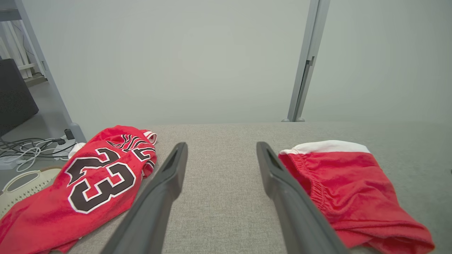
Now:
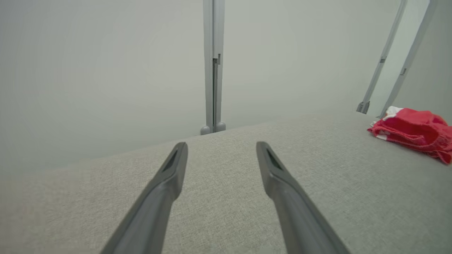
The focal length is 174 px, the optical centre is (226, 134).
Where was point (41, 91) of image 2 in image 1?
[183, 75]
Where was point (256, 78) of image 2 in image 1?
[345, 81]
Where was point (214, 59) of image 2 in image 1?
[307, 61]
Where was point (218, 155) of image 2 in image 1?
[304, 134]
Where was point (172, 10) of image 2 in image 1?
[281, 20]
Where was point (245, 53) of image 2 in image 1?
[339, 57]
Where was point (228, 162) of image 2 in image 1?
[312, 140]
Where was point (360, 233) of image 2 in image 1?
[413, 201]
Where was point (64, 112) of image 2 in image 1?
[192, 91]
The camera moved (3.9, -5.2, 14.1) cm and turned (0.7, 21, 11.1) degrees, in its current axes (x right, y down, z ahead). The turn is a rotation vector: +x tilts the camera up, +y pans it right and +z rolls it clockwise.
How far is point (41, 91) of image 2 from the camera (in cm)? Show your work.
Same point in image 1: (183, 75)
Lens distortion: too large to triangulate
Depth ≈ 41.9 cm
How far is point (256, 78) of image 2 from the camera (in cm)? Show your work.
Same point in image 1: (345, 81)
Lens distortion: small
Corrected for the turn = (345, 81) rotated by (-0.7, -21, -11.1) degrees = (258, 78)
Disparity in x = 258 - 256 = 2 px, too small to triangulate
Depth ≈ 69.4 cm
